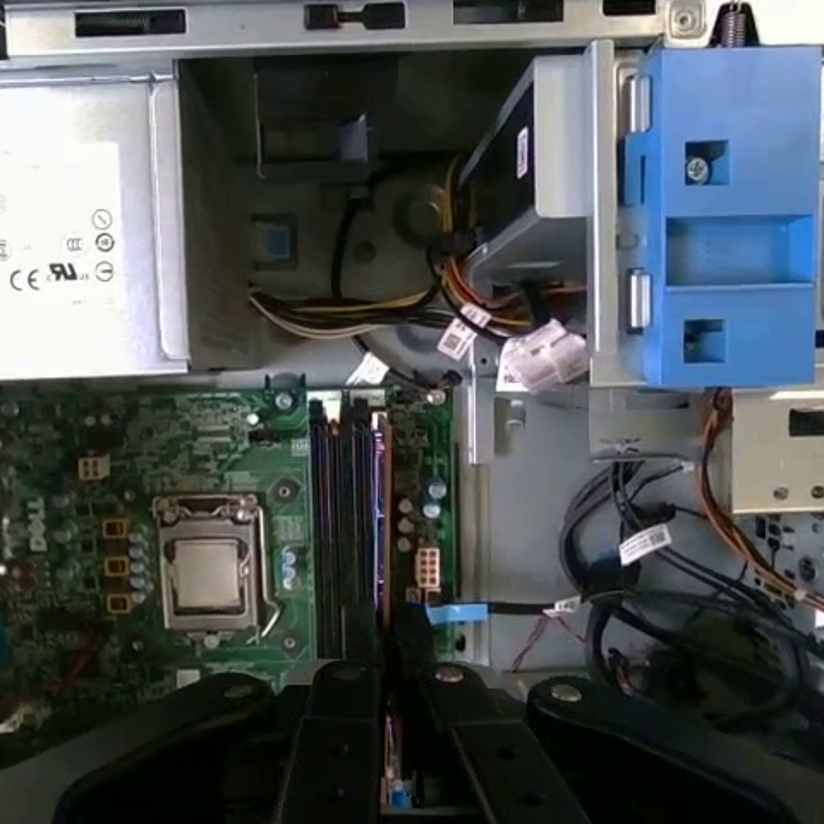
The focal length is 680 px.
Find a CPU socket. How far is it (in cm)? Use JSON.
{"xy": [210, 533], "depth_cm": 32.6}
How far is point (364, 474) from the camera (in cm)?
31.9
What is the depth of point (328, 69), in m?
0.172
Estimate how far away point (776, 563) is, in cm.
31.7
